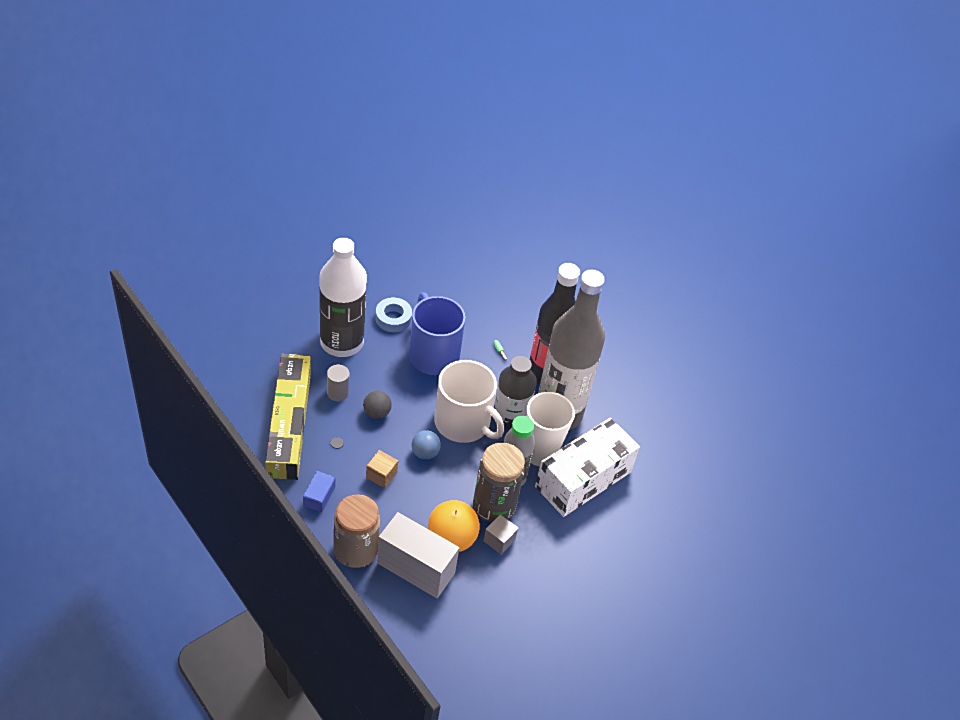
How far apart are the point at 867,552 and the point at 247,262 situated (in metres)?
1.075

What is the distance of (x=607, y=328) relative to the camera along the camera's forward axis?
6.406ft

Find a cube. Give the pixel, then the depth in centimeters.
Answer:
(500,534), 164.5 centimeters

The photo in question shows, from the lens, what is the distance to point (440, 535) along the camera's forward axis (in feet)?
5.299

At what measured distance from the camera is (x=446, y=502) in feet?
5.384

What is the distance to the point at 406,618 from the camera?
62.43 inches

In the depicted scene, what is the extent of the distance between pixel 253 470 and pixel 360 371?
0.732m

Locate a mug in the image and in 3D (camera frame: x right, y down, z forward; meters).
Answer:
[440,321], at (-0.062, -0.061, 1.872)

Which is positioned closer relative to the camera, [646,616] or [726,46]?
[646,616]

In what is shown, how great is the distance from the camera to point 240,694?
4.875ft

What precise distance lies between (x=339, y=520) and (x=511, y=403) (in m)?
0.338

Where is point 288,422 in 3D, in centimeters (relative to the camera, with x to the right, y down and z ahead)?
(-27.8, 9.1, 171.8)

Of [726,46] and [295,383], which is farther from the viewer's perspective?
[726,46]

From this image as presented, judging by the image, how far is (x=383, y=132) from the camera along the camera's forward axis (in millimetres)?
2207

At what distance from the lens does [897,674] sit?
5.271 feet

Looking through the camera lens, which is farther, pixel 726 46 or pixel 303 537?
pixel 726 46

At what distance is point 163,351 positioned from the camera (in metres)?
1.203

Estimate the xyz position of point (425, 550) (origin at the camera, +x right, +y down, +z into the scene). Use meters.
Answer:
(-0.072, 0.253, 1.573)

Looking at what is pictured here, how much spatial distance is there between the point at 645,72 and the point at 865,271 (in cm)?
62.9
